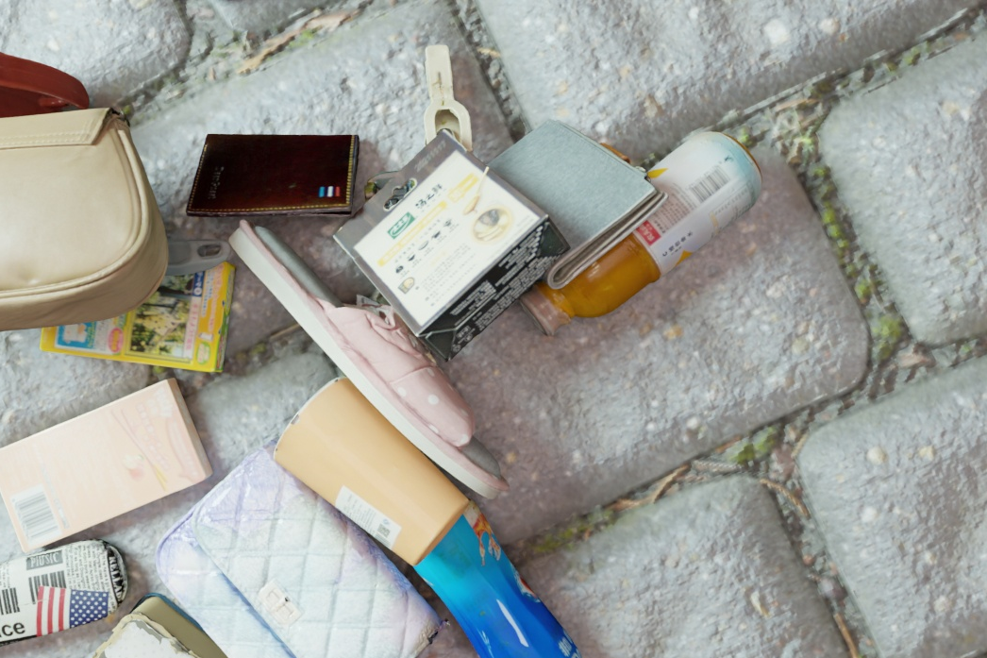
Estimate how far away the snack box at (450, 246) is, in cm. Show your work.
Edge pixels: (386, 302), (513, 187)
Real span ~ 11.8 cm
Apparent span = sqrt((513 - 386)**2 + (302 - 187)**2) = 171 px
Focal length ~ 870 px
Depth = focal length * real span / apparent span = 870 * 11.8 / 171 = 60.0 cm
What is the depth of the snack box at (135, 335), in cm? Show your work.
Edge pixels: (41, 330), (224, 354)
Real span ~ 14.4 cm
Apparent span = sqrt((224 - 41)**2 + (354 - 330)**2) = 185 px
Depth = focal length * real span / apparent span = 870 * 14.4 / 185 = 67.7 cm
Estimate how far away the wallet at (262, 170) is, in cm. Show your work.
Edge pixels: (194, 175), (356, 176)
Real span ~ 12.2 cm
Apparent span = sqrt((356 - 194)**2 + (176 - 175)**2) = 162 px
Depth = focal length * real span / apparent span = 870 * 12.2 / 162 = 65.5 cm
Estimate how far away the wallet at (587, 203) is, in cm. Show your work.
Edge pixels: (547, 285), (663, 192)
Real span ~ 10.7 cm
Apparent span = sqrt((663 - 547)**2 + (285 - 192)**2) = 149 px
Depth = focal length * real span / apparent span = 870 * 10.7 / 149 = 62.5 cm
